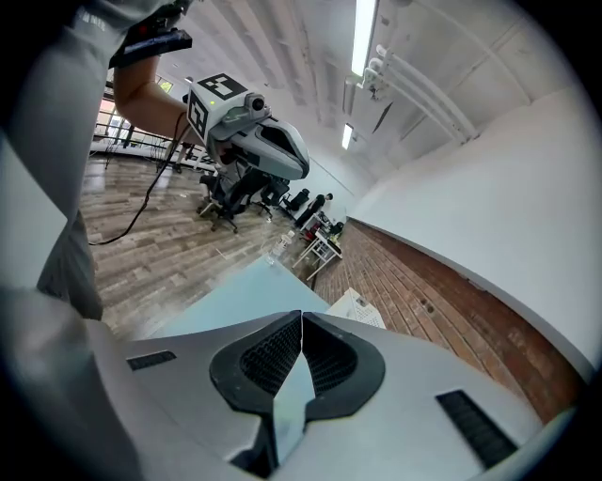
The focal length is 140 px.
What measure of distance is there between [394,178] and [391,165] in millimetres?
707

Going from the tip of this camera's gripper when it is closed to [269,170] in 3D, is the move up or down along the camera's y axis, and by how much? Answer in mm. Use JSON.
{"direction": "up", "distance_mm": 145}

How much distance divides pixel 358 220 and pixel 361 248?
0.97 meters

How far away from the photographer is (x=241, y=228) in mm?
2220

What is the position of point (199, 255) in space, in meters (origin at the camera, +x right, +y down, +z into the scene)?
(-1.058, 0.127, 1.284)

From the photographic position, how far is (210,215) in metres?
1.82

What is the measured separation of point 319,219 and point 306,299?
11.971 feet

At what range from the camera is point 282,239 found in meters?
0.71

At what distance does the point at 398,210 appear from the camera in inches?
53.58

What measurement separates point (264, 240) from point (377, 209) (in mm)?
1935

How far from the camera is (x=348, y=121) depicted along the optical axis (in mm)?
2244

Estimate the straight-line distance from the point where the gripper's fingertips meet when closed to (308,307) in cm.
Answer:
66.4

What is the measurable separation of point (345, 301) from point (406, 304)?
40.7 cm

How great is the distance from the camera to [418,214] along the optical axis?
97.8 cm

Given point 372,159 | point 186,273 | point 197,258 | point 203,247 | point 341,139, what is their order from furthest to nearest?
point 341,139 → point 372,159 → point 203,247 → point 197,258 → point 186,273

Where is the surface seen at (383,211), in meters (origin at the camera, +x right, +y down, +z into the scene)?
(1.088, -0.418, 1.755)

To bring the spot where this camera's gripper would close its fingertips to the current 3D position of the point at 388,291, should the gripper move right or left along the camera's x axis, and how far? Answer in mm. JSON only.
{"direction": "right", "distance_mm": 618}

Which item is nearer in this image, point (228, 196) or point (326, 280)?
point (228, 196)

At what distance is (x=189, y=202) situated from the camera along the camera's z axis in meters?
1.71

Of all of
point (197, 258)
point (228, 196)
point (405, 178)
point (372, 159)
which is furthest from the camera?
point (372, 159)

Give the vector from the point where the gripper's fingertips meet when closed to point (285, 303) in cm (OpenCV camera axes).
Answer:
(-7.0, 22.3, 50.4)

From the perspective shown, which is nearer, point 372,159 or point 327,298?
point 327,298

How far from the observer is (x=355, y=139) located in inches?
108.38

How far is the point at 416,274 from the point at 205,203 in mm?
2373

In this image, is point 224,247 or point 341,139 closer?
point 224,247

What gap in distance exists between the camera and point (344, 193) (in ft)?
13.77

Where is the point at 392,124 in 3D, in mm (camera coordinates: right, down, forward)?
(1520, -2001, 1755)
